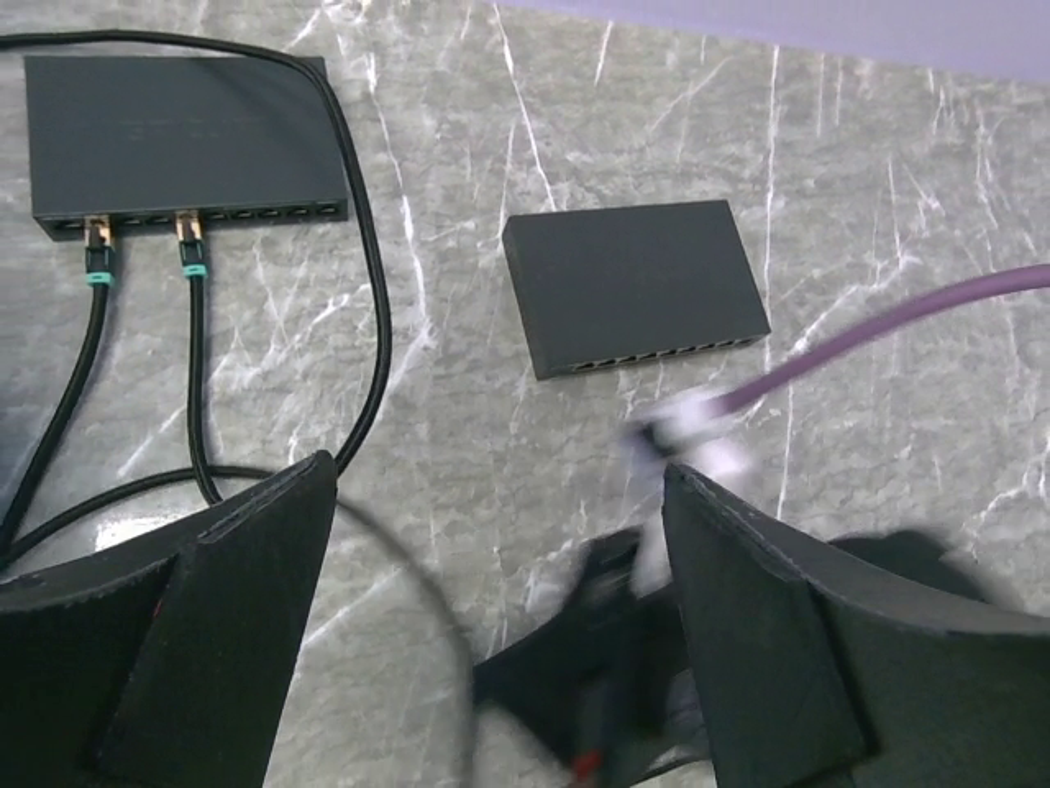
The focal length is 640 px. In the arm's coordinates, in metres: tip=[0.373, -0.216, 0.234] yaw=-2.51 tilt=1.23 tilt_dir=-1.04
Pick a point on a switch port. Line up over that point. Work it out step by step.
Switch port: pixel (665, 350)
Going straight down, the gripper lands at: (402, 555)
Offset right in the picture: about 0.147 m
Offset up in the picture: about 0.127 m
Picture right, in the arm's axes = (cos(yaw), sin(yaw)) = (cos(-2.51), sin(-2.51)) = (-0.807, -0.590)
Picture up, in the arm's axes = (-sin(yaw), cos(yaw)) = (0.590, -0.807)
Move = offset right * picture right + offset up * picture up = 0.147 * (-0.807, -0.590) + 0.127 * (0.590, -0.807) = (-0.044, -0.189) m
Goal = tip + move = (0.373, -0.216) + (-0.044, -0.189) = (0.329, -0.405) m
Distance to move = sqrt((-0.044)^2 + (-0.189)^2) = 0.194 m
Lined up before the move (within 0.02 m)? 0.194 >= 0.02, so no
